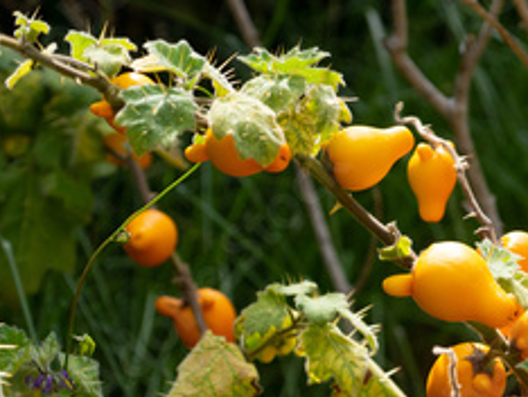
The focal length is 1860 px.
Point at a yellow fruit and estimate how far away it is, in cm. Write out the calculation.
Position in the image: (454, 287)
Edges: (391, 276), (517, 307)
Span in pixels = sqrt((517 - 391)**2 + (307 - 276)**2) = 130 px
Physical span ~ 6.1 cm
Depth = focal length * physical span / span in pixels = 1860 * 6.1 / 130 = 87.3 cm
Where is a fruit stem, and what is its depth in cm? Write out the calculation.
Position in the image: (350, 204)
Edges: (298, 154), (411, 262)
Span in pixels = sqrt((411 - 298)**2 + (262 - 154)**2) = 156 px
Physical span ~ 7.7 cm
Depth = focal length * physical span / span in pixels = 1860 * 7.7 / 156 = 91.8 cm
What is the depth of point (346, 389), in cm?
91.6
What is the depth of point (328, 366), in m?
0.917
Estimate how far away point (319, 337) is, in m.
0.921
